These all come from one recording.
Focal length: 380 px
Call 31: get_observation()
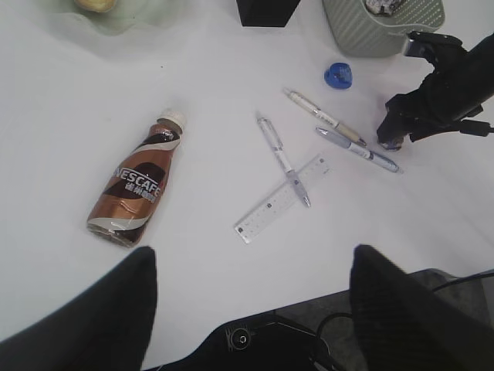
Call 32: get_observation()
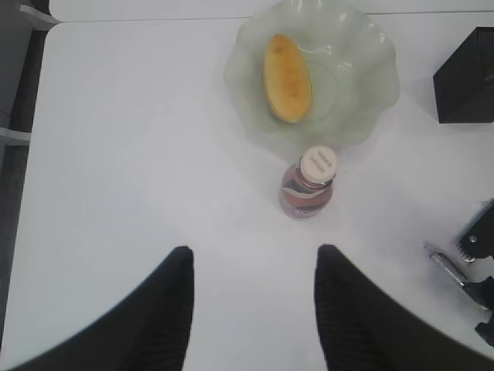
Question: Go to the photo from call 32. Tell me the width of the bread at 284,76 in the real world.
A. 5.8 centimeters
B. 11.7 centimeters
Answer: A.

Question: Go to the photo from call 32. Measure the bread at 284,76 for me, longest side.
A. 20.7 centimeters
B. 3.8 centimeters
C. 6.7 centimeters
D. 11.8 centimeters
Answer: D.

